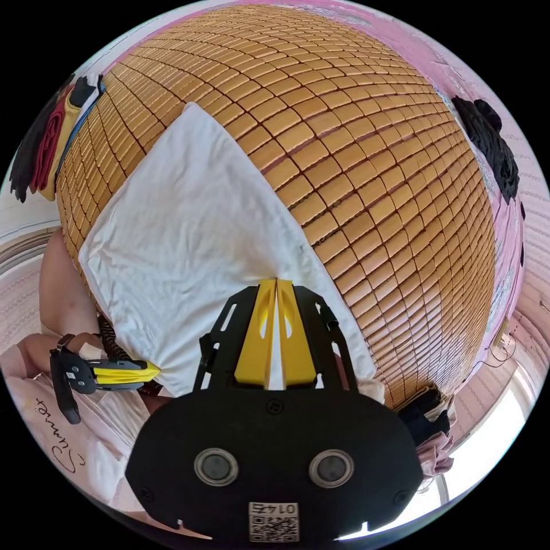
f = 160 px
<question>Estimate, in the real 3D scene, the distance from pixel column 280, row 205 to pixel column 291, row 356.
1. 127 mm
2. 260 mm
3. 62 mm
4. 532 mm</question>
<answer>1</answer>
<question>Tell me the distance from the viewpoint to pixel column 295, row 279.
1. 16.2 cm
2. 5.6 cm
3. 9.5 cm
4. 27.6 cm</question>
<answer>1</answer>
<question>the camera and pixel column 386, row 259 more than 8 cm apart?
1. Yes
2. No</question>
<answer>1</answer>
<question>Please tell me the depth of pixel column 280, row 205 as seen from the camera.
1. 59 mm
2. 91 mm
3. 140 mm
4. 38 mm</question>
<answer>3</answer>
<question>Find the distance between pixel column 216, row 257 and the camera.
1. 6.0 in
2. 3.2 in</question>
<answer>1</answer>
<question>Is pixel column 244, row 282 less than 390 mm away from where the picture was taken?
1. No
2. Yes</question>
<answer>2</answer>
